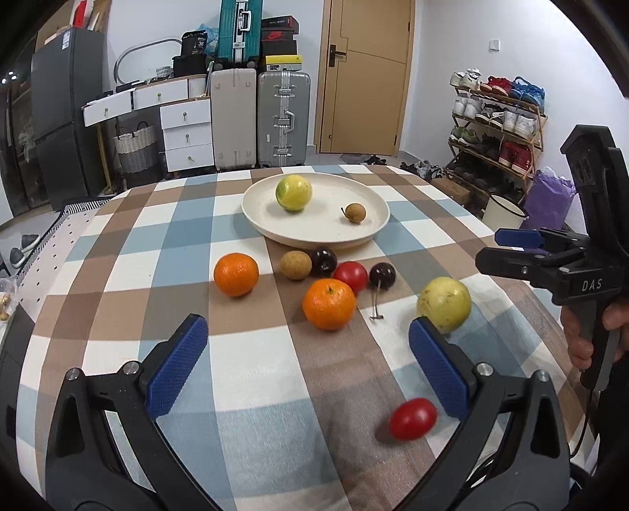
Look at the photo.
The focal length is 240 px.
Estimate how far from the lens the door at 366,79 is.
The camera is 197.9 cm from the door at 366,79.
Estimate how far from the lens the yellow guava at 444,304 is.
The camera is 18.8 cm from the yellow guava at 444,304.
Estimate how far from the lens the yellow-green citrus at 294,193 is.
The camera is 35.5 cm from the yellow-green citrus at 294,193.
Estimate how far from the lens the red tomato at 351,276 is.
The camera is 24.1 cm from the red tomato at 351,276.
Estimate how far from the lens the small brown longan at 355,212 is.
The camera is 35.1 cm from the small brown longan at 355,212.
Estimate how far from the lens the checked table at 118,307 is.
The camera is 20.8 cm from the checked table at 118,307.
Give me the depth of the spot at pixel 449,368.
That's 6.8 cm.
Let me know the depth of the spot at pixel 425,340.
I'd estimate 9.0 cm.
